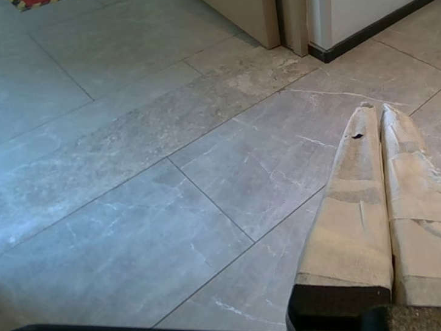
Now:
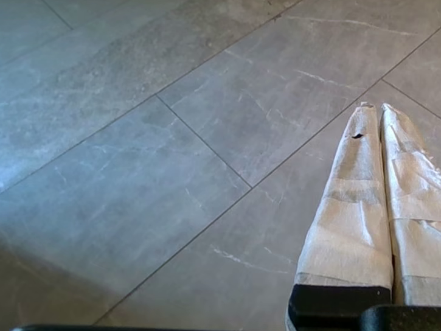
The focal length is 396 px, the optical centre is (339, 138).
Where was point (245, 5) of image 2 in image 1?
[252, 80]
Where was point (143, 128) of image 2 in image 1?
[153, 187]
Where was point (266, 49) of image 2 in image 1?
[270, 117]
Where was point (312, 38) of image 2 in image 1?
[313, 107]
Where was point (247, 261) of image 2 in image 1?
[248, 313]
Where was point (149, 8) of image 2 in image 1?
[165, 82]
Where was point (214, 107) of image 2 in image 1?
[221, 168]
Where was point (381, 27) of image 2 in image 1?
[376, 98]
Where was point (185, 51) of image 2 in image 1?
[197, 119]
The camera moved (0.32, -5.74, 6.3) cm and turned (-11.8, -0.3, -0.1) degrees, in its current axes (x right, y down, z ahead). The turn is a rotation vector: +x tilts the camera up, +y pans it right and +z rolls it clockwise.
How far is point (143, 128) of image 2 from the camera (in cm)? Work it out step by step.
Same point in image 1: (153, 187)
Lens distortion: small
With the camera's turn undone = (153, 187) rotated by (11.8, 0.3, 0.1) degrees = (156, 105)
Shift in y = 105 − 128 = -23 px
Pixels from centre = 105 − 138 = -33 px
Depth = (focal length × move down − pixels from centre × move ahead) ÷ shift = (396 × (-5.74) − (-33) × 6.3) ÷ (-23) = (-2273.04 − (-207.9)) ÷ (-23) = -2065.14 ÷ (-23) = 89.8 cm
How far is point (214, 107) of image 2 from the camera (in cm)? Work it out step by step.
Same point in image 1: (221, 168)
Lens distortion: small
With the camera's turn undone = (221, 168) rotated by (11.8, 0.3, 0.1) degrees = (223, 86)
Shift in y = 86 − 107 = -21 px
Pixels from centre = 86 − 138 = -52 px
Depth = (focal length × move down − pixels from centre × move ahead) ÷ shift = (396 × (-5.74) − (-52) × 6.3) ÷ (-21) = (-2273.04 − (-327.6)) ÷ (-21) = -1945.44 ÷ (-21) = 92.6 cm
